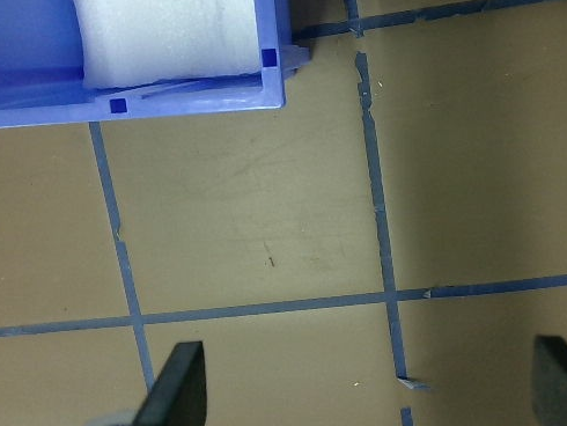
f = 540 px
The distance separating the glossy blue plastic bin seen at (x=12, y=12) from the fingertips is 33.3 cm.
